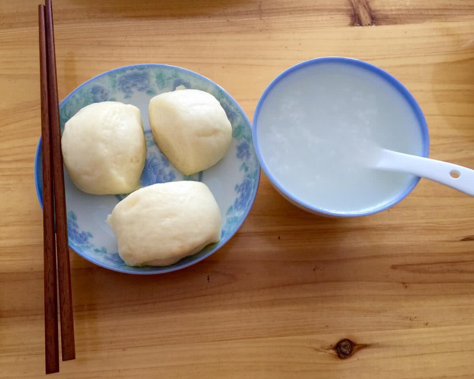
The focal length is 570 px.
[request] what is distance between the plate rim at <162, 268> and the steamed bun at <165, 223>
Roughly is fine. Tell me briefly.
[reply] From the plate rim at <162, 268> to the steamed bun at <165, 223> it is 3cm.
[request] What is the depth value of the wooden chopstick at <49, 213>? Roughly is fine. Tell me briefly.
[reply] Seen from the camera, the wooden chopstick at <49, 213> lies at a depth of 38cm.
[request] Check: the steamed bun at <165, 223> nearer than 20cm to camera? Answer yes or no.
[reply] No.
